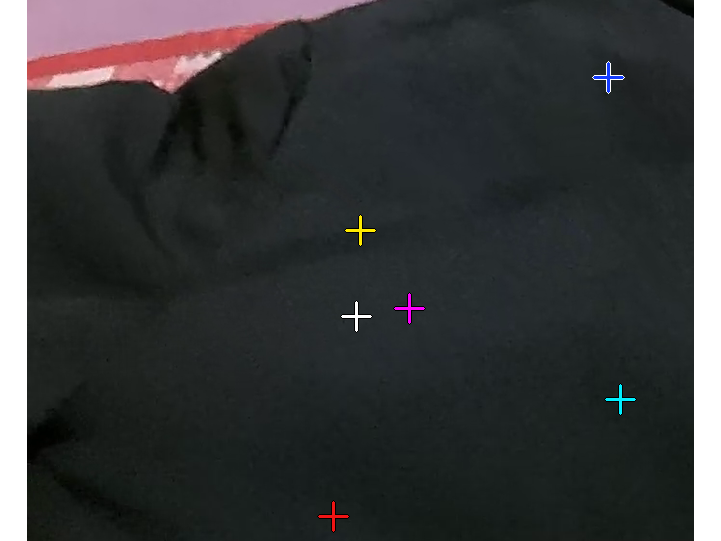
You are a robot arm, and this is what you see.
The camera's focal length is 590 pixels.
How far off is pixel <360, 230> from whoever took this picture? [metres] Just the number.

0.158

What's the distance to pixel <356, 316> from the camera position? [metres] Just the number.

0.142

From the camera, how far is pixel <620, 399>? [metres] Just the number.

0.122

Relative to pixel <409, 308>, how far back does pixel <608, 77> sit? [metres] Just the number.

0.040

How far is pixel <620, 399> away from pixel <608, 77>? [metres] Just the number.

0.113

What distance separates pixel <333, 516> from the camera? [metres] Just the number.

0.118

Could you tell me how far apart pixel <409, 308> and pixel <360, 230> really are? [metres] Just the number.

0.028

